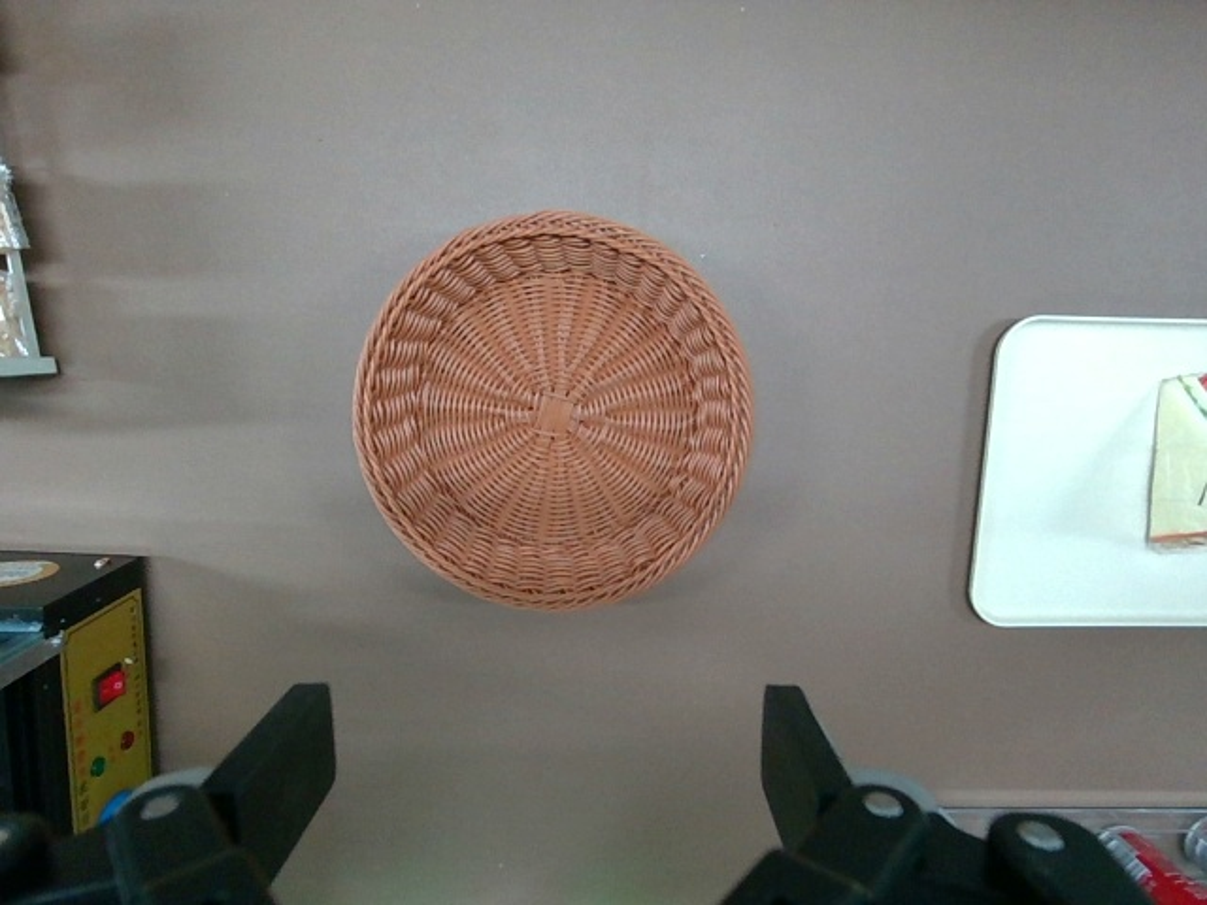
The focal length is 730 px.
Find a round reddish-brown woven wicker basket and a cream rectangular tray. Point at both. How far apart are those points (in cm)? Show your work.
Round reddish-brown woven wicker basket: pixel (551, 415), depth ≈ 57.7 cm
Cream rectangular tray: pixel (1062, 557), depth ≈ 62.9 cm
Offset in the image plane ≈ 45.4 cm
Depth offset = 62.9 - 57.7 = 5.2 cm
Straight-line distance = √(offset in the image plane² + depth offset²) = √(45.4² + 5.2²) = 45.7 cm
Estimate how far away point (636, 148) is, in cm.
55.9
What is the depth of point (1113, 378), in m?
0.60
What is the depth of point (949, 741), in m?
0.66
